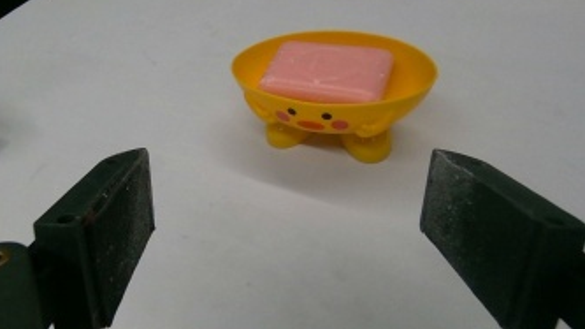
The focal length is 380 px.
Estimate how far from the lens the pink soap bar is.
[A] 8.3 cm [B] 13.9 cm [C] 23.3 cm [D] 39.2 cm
C

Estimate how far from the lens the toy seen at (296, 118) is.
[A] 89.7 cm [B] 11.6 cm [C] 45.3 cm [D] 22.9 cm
D

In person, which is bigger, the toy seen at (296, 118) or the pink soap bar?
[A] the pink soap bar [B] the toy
B

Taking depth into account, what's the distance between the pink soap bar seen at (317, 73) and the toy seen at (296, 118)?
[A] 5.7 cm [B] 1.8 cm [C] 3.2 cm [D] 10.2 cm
C

